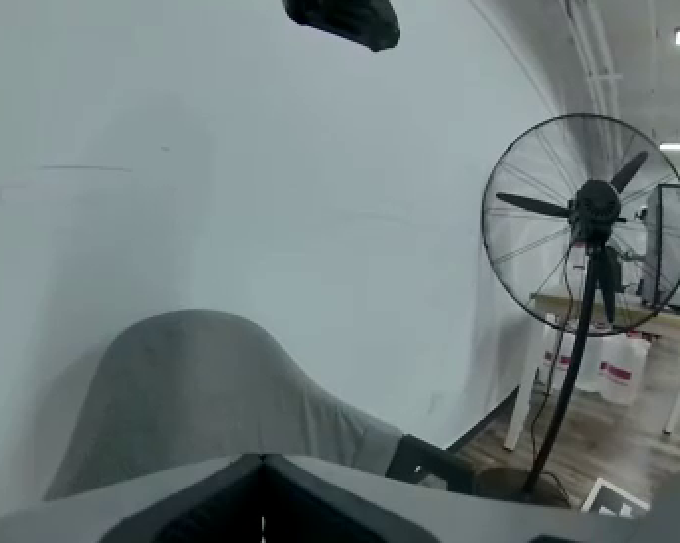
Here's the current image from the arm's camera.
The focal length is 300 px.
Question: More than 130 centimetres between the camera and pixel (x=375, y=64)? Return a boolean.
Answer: False

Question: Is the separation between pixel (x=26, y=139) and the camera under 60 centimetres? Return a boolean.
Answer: True

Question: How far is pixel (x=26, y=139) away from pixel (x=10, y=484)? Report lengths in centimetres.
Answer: 53.6 centimetres.

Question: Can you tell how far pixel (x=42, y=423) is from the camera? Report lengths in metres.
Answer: 0.262 metres.

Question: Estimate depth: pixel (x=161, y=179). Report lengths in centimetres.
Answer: 39.8 centimetres.

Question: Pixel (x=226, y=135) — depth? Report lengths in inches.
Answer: 18.6 inches.

